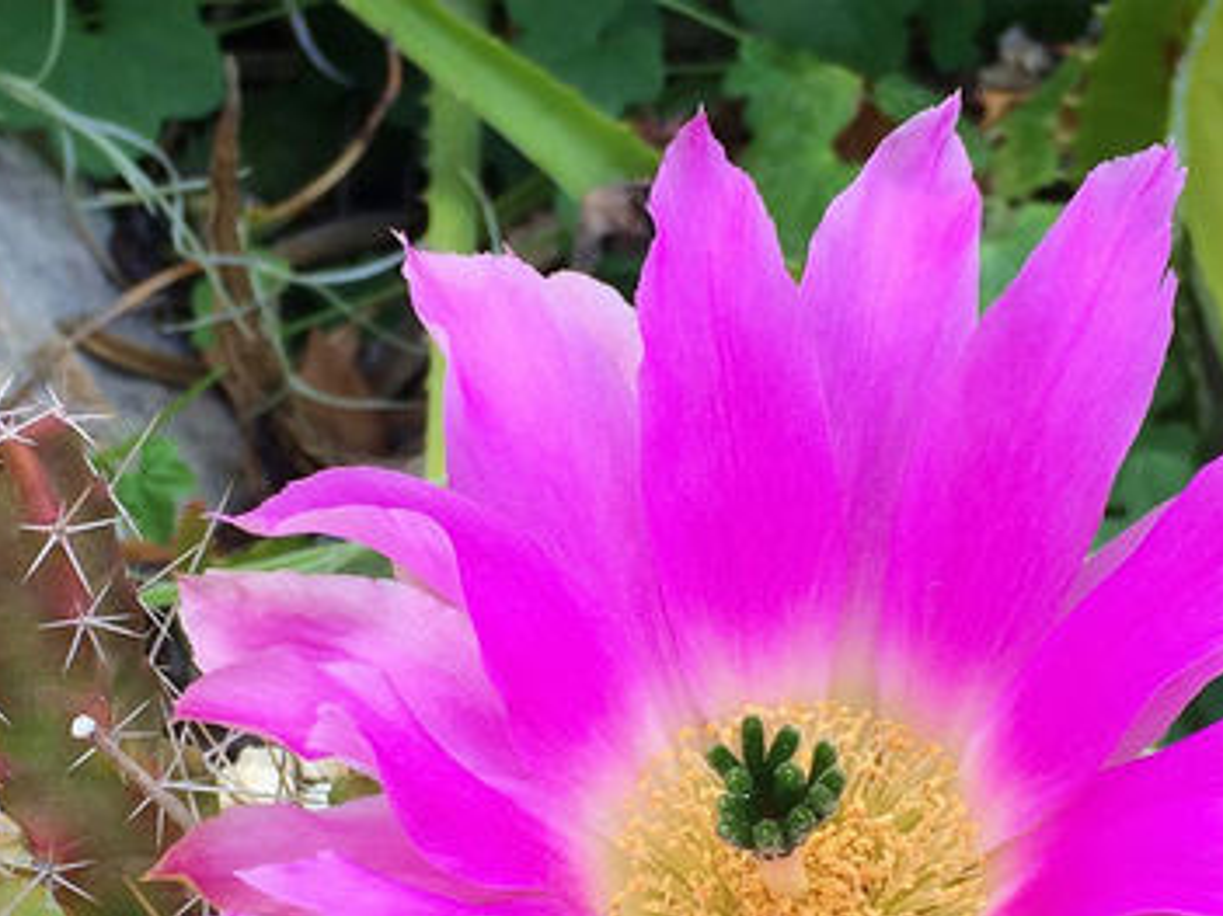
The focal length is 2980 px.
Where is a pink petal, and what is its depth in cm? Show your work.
Pixel: (733, 440)
Endpoints: (698, 120), (768, 698)
Size in pixels = sqrt((768 - 698)^2 + (698 - 120)^2) = 582 px
Real size: about 4.6 cm
Distance from the camera = focal length * real size / size in pixels = 2980 * 4.6 / 582 = 23.6 cm
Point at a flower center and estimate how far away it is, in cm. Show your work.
Pixel: (831, 893)
Endpoints: (611, 914), (973, 834)
Size in pixels = sqrt((973 - 611)^2 + (914 - 834)^2) = 371 px
Real size: about 3.2 cm
Distance from the camera = focal length * real size / size in pixels = 2980 * 3.2 / 371 = 25.7 cm
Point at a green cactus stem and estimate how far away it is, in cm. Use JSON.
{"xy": [57, 673], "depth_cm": 24.4}
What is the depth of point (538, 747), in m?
0.237
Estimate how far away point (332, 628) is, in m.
0.230
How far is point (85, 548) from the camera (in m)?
0.242
